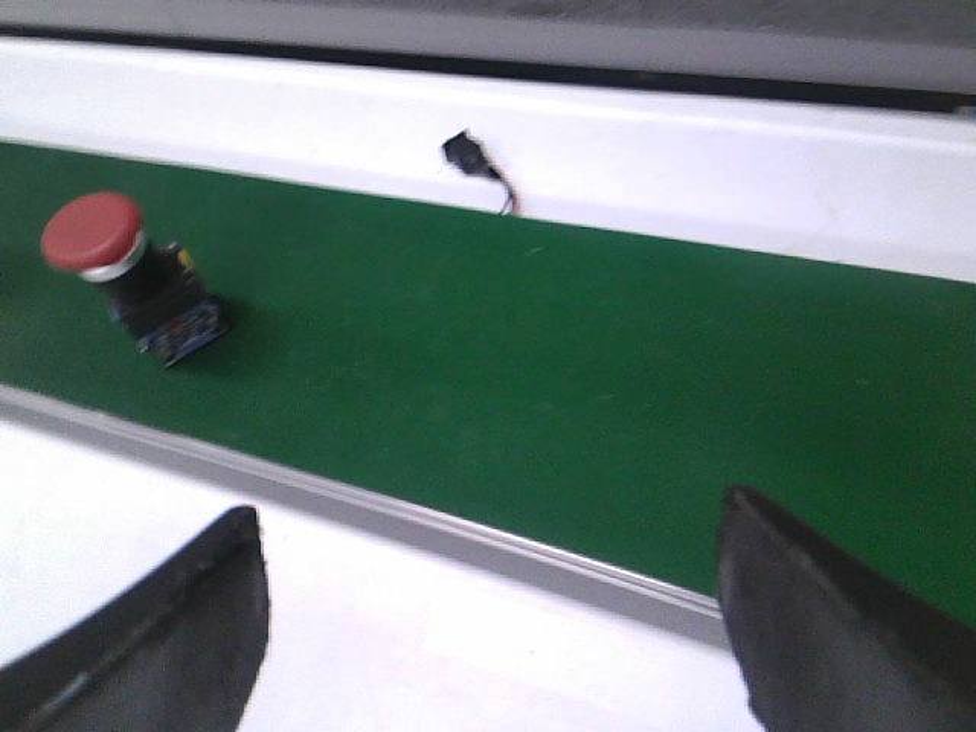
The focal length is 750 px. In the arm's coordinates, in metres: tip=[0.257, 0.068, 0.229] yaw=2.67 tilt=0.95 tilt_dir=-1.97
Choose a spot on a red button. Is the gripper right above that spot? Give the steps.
Red button: pixel (93, 229)
Spot straight below the gripper: (553, 707)
Error right in the image ≈ -0.156 m
Error up in the image ≈ 0.154 m
Image right, in the arm's axes = (cos(yaw), sin(yaw)) = (cos(2.67), sin(2.67)) = (-0.891, 0.454)
Image up, in the arm's axes = (-sin(yaw), cos(yaw)) = (-0.454, -0.891)
Move = error right * image right + error up * image up = -0.156 * (-0.891, 0.454) + 0.154 * (-0.454, -0.891) = (0.069, -0.208) m
Target = tip + move = (0.257, 0.068) + (0.069, -0.208) = (0.326, -0.140) m
Length of the move = sqrt(0.069^2 + (-0.208)^2) = 0.219 m
Lined up (within 0.02 m)? 0.219 >= 0.02, so no
